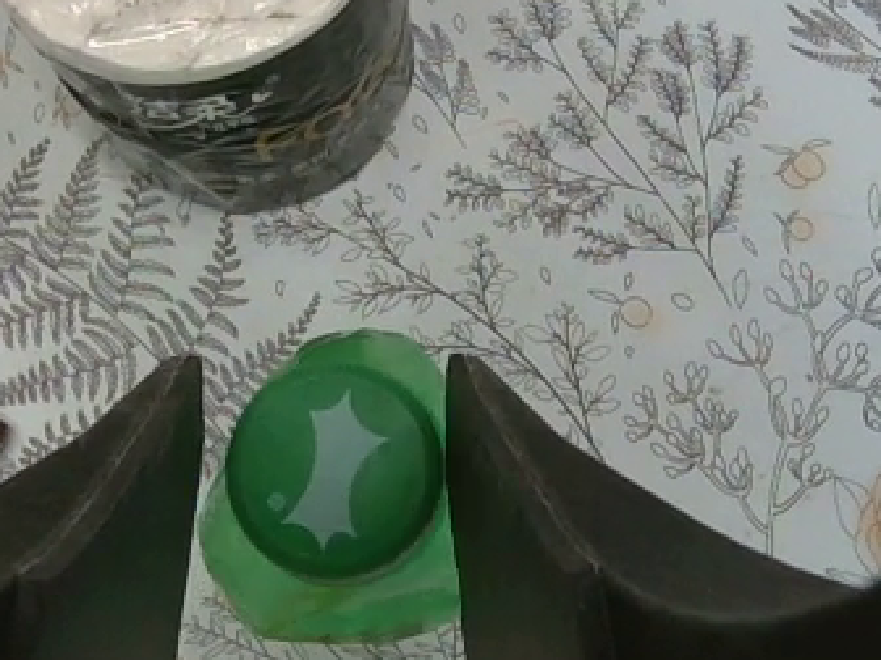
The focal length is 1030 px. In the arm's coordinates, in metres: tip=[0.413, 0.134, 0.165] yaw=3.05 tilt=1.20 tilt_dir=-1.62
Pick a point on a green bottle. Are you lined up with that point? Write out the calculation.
Green bottle: pixel (326, 532)
Going straight down, the gripper lands at: (321, 382)
Error right in the image: about 0.002 m
Error up in the image: about -0.022 m
Image right, in the arm's axes = (cos(yaw), sin(yaw)) = (cos(3.05), sin(3.05)) = (-0.996, 0.091)
Image up, in the arm's axes = (-sin(yaw), cos(yaw)) = (-0.091, -0.996)
Move = error right * image right + error up * image up = 0.002 * (-0.996, 0.091) + (-0.022) * (-0.091, -0.996) = (0.000, 0.022) m
New position = tip + move = (0.413, 0.134) + (0.000, 0.022) = (0.413, 0.156) m
Length of the move = sqrt(0.000^2 + 0.022^2) = 0.022 m
Lined up (within 0.02 m)? 0.022 >= 0.02, so no
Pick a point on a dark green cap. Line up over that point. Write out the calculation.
Dark green cap: pixel (334, 462)
Going straight down, the gripper lands at: (321, 382)
Error right in the image: about 0.003 m
Error up in the image: about -0.013 m
Image right, in the arm's axes = (cos(yaw), sin(yaw)) = (cos(3.05), sin(3.05)) = (-0.996, 0.091)
Image up, in the arm's axes = (-sin(yaw), cos(yaw)) = (-0.091, -0.996)
Move = error right * image right + error up * image up = 0.003 * (-0.996, 0.091) + (-0.013) * (-0.091, -0.996) = (-0.002, 0.013) m
New position = tip + move = (0.413, 0.134) + (-0.002, 0.013) = (0.411, 0.147) m
Length of the move = sqrt((-0.002)^2 + 0.013^2) = 0.013 m
Lined up before moving (within 0.02 m)? 0.013 < 0.02, so yes
